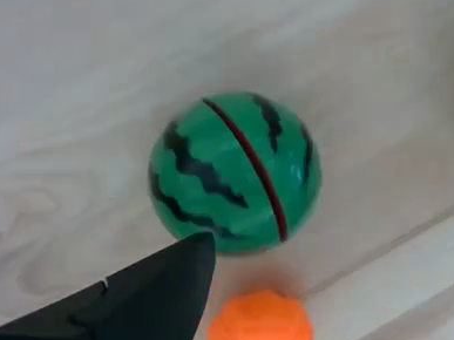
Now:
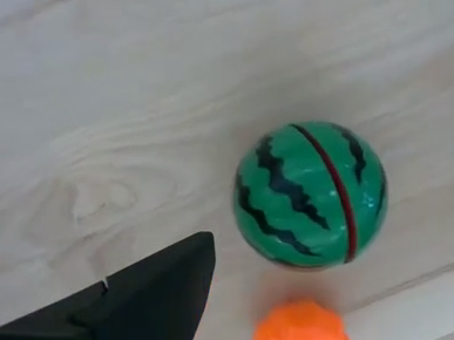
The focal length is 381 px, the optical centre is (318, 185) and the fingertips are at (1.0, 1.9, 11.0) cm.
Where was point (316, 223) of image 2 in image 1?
[233, 202]
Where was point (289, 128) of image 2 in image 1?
[199, 104]
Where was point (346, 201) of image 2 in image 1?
[263, 173]
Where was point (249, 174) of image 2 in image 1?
[157, 159]
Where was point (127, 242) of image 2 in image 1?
[57, 253]
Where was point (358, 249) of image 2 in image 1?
[291, 225]
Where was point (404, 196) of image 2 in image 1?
[349, 164]
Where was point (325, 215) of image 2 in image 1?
[242, 192]
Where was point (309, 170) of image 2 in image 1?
[226, 147]
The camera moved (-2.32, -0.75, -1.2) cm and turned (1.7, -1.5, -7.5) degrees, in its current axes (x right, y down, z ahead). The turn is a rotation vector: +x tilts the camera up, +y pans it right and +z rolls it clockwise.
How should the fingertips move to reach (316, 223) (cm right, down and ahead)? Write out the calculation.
Match in image 1: (233, 202)
Lens distortion: small
Corrected for the turn = (233, 202) rotated by (-1.7, 1.5, 7.5) degrees = (241, 203)
Parallax in x = 241 - 316 = -75 px
Pixels from centre = 241 - 318 = -77 px
Depth = (focal length * move right - pixels from centre * move ahead) / parallax = (381 * (-2.32) - (-77) * (-1.2)) / (-75) = (-883.92 - 92.4) / (-75) = -976.32 / (-75) = 13.0 cm
Right of the camera = (x - centre x) * depth / focal length = (316 - 318) * 13.0 / 381 = -0.1 cm
Down from the camera = (y - centre y) * depth / focal length = (223 - 185) * 13.0 / 381 = 1.3 cm
Offset = (right, down, depth) - fingertips = (-0.1, 1.3, 13.0) - (1.0, 1.9, 11.0) = (-1.1, -0.6, 2.0) cm
Would closing now pinch that exact spot? no
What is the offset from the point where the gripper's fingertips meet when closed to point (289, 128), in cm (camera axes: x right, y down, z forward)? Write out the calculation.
Match in image 1: (199, 104)
Lens distortion: small
Corrected for the turn = (199, 104) rotated by (-1.7, 1.5, 7.5) degrees = (221, 102)
Parallax in x = 221 - 289 = -68 px
Pixels from centre = 221 - 318 = -97 px
Depth = (focal length * move right - pixels from centre * move ahead) / parallax = (381 * (-2.32) - (-97) * (-1.2)) / (-68) = (-883.92 - 116.4) / (-68) = -1000.32 / (-68) = 14.7 cm
Right of the camera = (x - centre x) * depth / focal length = (289 - 318) * 14.7 / 381 = -1.1 cm
Down from the camera = (y - centre y) * depth / focal length = (128 - 185) * 14.7 / 381 = -2.2 cm
Offset = (right, down, depth) - fingertips = (-1.1, -2.2, 14.7) - (1.0, 1.9, 11.0) = (-2.1, -4.1, 3.7) cm
Would closing now pinch that exact spot? no
